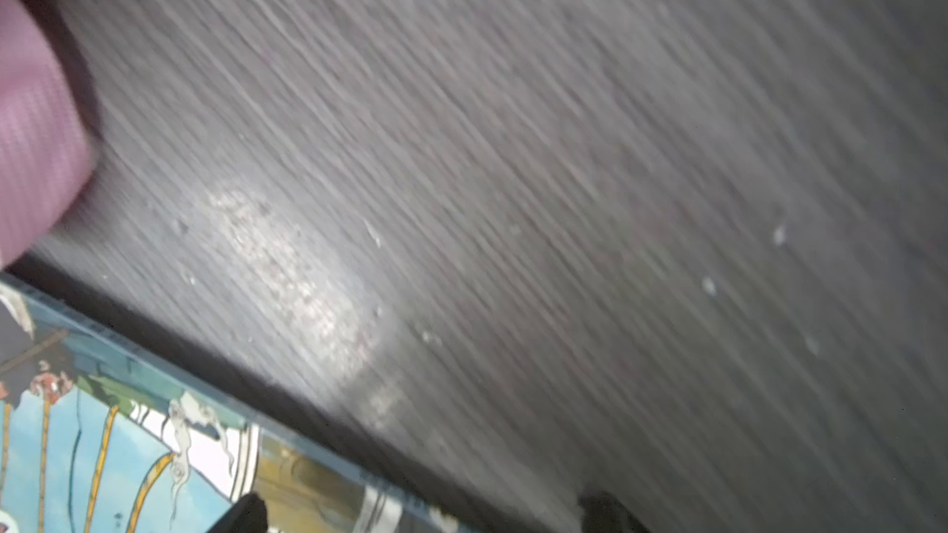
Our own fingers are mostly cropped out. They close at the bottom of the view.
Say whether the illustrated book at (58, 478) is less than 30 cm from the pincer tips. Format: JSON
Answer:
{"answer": true}
